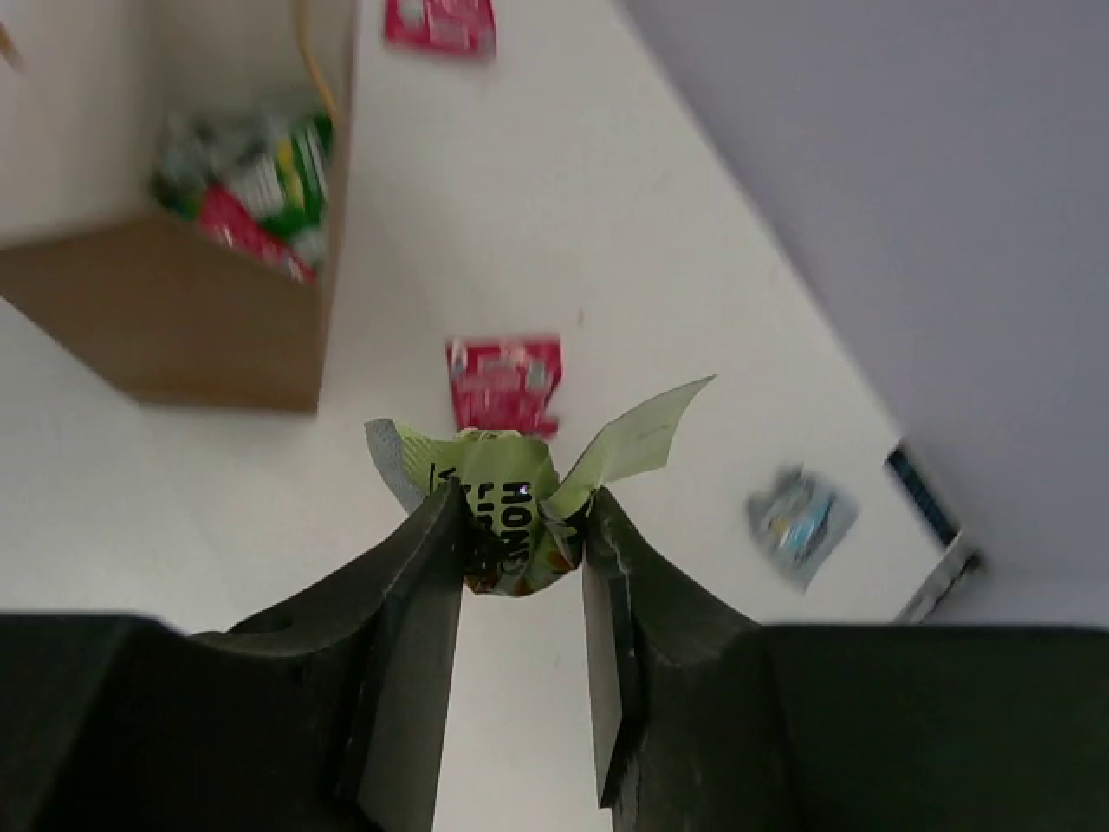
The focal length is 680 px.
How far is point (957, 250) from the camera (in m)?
0.524
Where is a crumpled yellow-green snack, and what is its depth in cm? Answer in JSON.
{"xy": [512, 486], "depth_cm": 13.6}
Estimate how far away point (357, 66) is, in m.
0.525
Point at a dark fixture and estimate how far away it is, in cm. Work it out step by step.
Position in the image: (919, 494)
Edge pixels: (893, 451), (952, 539)
Apparent span = √((952 − 893)² + (539 − 451)²) = 106 px
Actual span ≈ 10.8 cm
Depth = focal length × actual span ÷ apparent span = 680 × 10.8 ÷ 106 = 69.3 cm
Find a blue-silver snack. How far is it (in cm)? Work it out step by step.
Position in the image: (799, 519)
Edge pixels: (767, 556), (828, 478)
Apparent span = √((828 − 767)² + (556 − 478)²) = 99 px
Actual span ≈ 8.8 cm
Depth = focal length × actual span ÷ apparent span = 680 × 8.8 ÷ 99 = 60.4 cm
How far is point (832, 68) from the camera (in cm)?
51.7
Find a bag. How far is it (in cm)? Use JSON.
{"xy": [174, 312], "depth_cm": 26.3}
